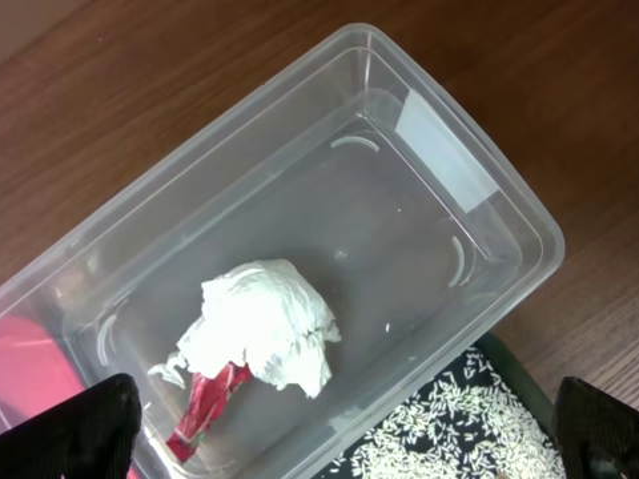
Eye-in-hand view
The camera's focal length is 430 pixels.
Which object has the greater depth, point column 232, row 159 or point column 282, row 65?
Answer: point column 282, row 65
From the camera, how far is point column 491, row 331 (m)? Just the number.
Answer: 0.320
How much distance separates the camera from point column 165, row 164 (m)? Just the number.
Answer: 0.258
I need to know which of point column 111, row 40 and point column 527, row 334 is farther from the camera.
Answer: point column 111, row 40
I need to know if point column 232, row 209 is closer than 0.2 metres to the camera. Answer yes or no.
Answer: No
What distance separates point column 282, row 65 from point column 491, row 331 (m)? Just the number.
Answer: 0.276
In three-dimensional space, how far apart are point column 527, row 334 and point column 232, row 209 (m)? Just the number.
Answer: 0.248
